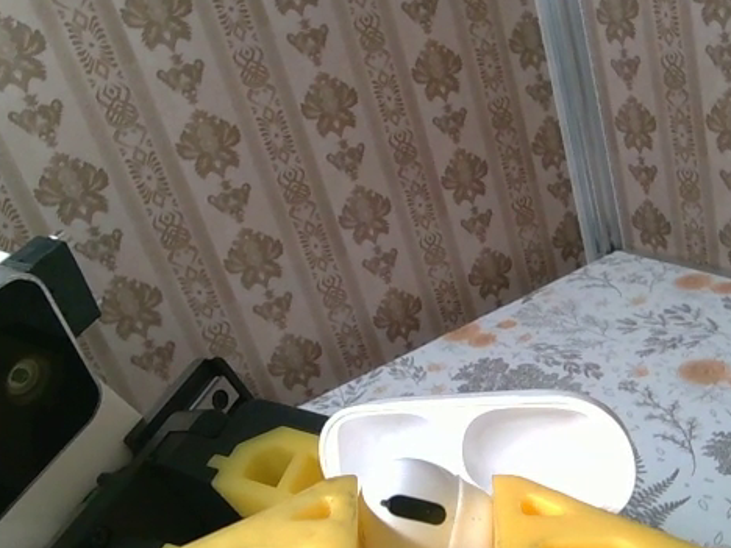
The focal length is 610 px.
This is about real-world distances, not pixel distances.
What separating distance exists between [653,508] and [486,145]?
50.8cm

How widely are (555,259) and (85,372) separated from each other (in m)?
0.790

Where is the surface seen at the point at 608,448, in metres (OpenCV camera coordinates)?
(0.038, 0.028, 0.093)

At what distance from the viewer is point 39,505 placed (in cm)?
14.4

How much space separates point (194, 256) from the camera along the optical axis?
27.12 inches

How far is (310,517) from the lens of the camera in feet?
0.264

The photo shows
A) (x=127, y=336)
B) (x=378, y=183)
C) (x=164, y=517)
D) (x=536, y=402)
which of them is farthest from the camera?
(x=378, y=183)

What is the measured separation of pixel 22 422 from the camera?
0.410ft

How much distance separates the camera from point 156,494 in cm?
15.1

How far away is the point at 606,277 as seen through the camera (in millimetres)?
734

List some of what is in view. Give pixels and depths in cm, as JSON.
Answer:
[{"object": "open case", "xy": [541, 444], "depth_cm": 9.9}]

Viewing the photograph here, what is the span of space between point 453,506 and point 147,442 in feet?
0.339

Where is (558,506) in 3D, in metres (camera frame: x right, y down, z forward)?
(0.025, 0.030, 0.077)

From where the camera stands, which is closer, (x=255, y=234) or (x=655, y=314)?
(x=655, y=314)

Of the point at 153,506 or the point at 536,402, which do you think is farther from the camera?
the point at 153,506

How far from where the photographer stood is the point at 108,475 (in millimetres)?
153

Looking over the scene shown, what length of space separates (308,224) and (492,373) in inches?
10.86

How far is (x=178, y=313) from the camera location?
69.6 centimetres
